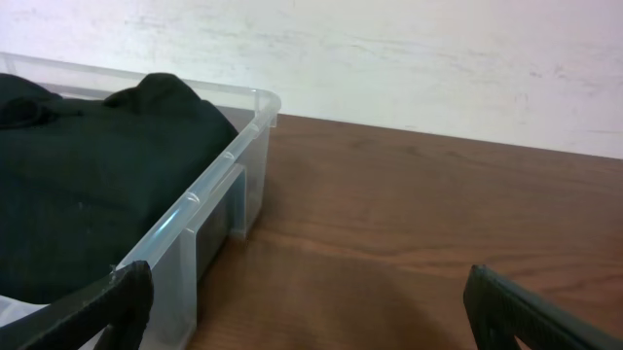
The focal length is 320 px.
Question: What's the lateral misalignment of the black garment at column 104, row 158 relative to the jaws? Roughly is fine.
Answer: Something like 14 centimeters left.

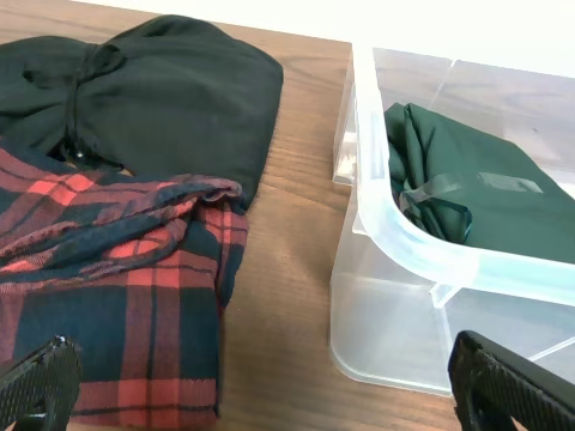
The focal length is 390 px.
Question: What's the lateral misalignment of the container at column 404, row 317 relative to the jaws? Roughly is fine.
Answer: Something like 7 centimeters right.

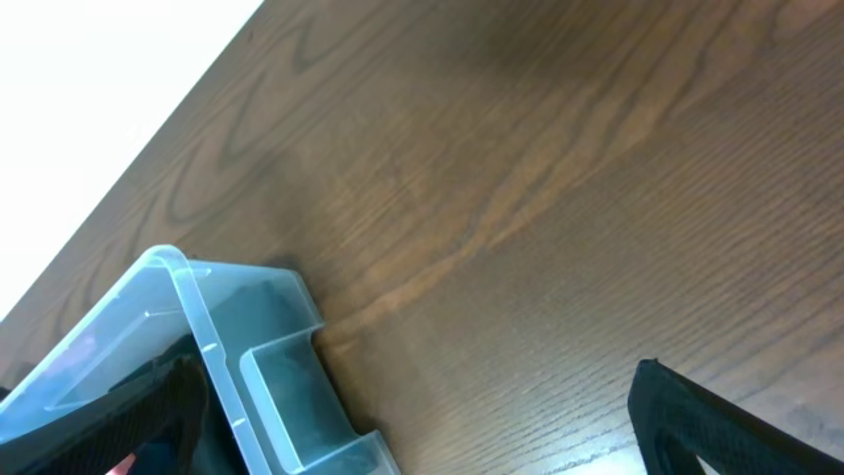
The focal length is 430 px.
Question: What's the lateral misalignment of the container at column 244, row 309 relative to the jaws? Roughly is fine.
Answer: Something like 13 centimeters left.

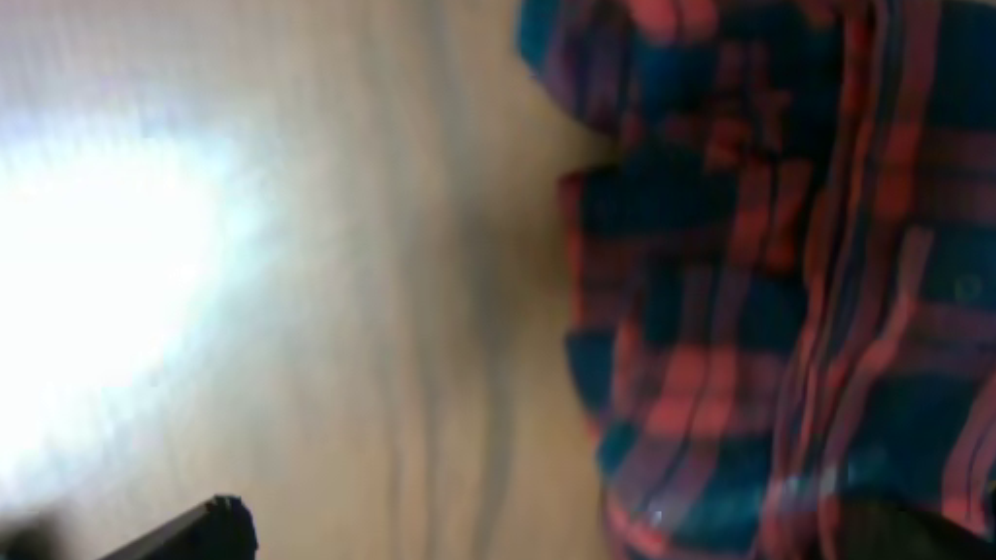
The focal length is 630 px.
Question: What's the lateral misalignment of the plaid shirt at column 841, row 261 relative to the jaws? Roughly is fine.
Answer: Something like 10 centimeters right.

